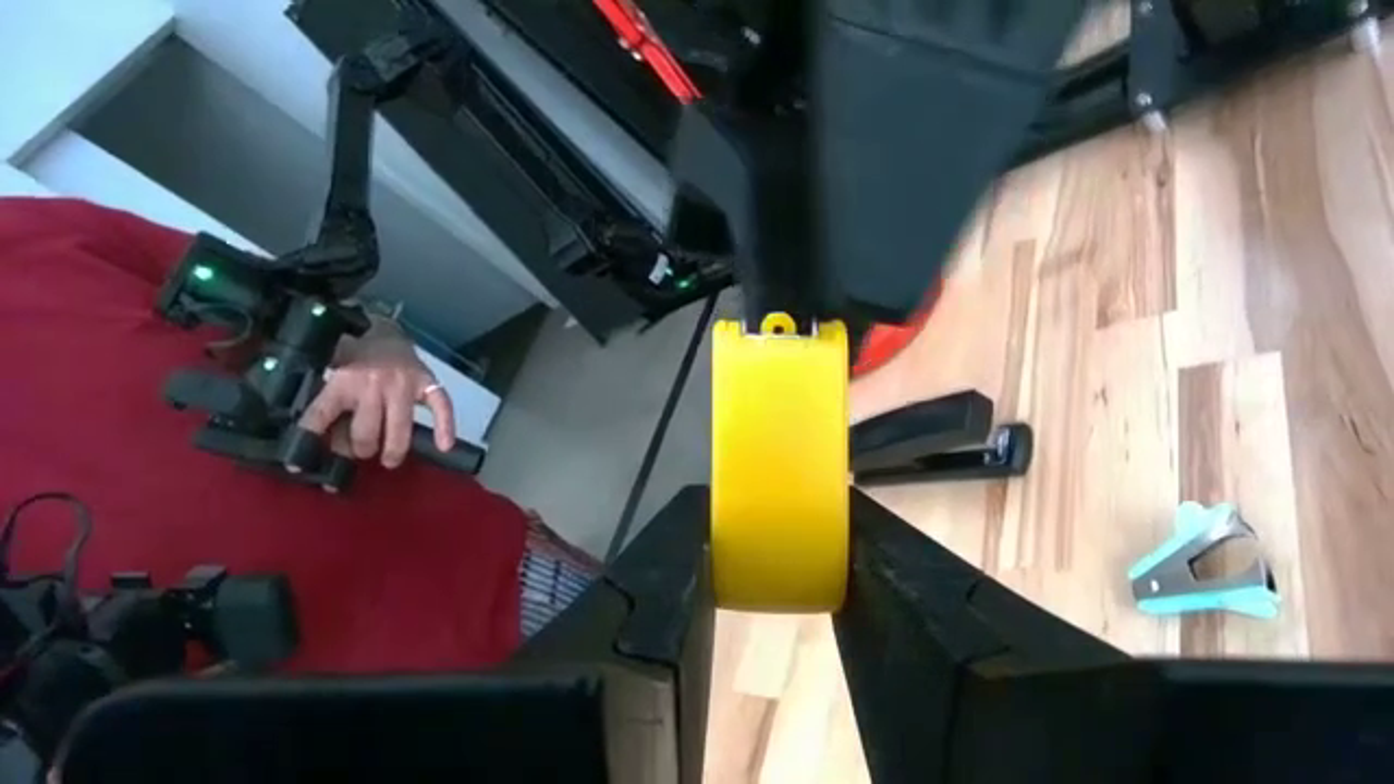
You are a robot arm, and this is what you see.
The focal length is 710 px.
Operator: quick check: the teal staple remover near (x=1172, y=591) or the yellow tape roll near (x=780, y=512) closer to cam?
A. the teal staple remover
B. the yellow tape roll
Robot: B. the yellow tape roll
